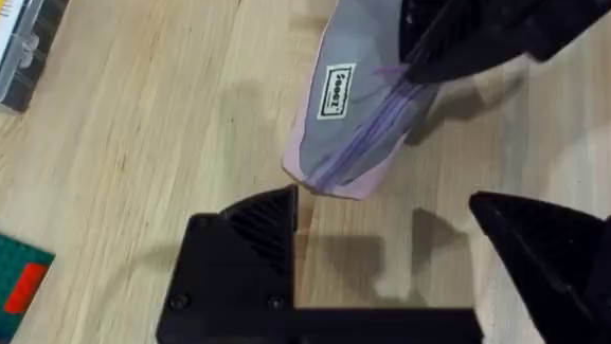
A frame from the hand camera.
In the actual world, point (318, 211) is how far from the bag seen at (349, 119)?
about 8 centimeters
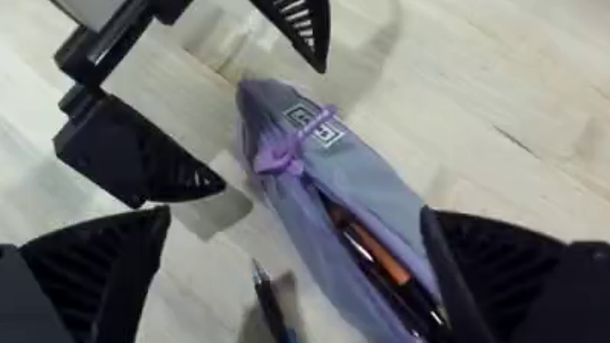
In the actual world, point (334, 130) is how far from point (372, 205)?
about 6 centimeters
